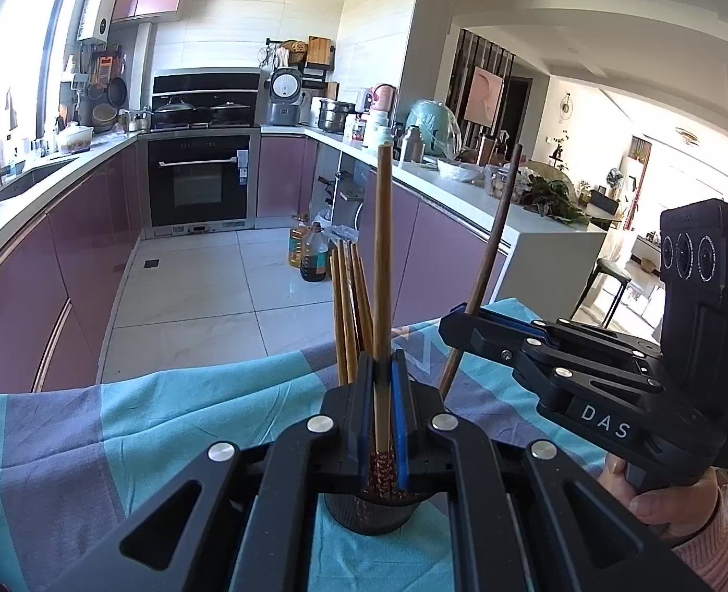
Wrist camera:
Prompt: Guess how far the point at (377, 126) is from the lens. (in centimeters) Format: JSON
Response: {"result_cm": 162.7}

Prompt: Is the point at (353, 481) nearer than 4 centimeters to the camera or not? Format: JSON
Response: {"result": false}

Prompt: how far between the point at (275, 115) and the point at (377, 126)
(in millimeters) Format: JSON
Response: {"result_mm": 910}

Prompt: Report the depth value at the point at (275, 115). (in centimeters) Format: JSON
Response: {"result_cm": 202.4}

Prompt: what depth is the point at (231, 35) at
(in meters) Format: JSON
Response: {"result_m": 1.801}

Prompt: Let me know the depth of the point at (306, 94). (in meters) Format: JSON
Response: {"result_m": 2.297}

